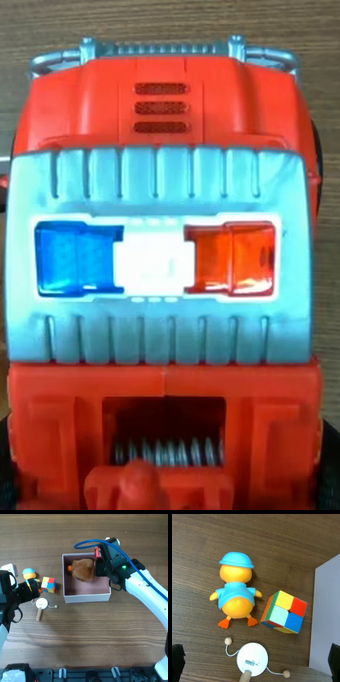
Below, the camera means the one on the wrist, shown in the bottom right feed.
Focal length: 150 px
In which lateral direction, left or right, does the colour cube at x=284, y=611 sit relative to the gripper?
Aligning the TCP with the colour cube at x=284, y=611 requires a shift to the right.

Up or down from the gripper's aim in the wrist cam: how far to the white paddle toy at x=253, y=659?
On the wrist cam picture, the white paddle toy at x=253, y=659 is away from where the fingers aim, vertically, by 0.118 meters down.

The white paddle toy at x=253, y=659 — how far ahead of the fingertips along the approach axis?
Along where the gripper points, the separation between its tips and the white paddle toy at x=253, y=659 is 0.099 meters.

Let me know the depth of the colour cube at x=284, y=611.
In camera coordinates, the colour cube at x=284, y=611 has a depth of 0.222 meters.

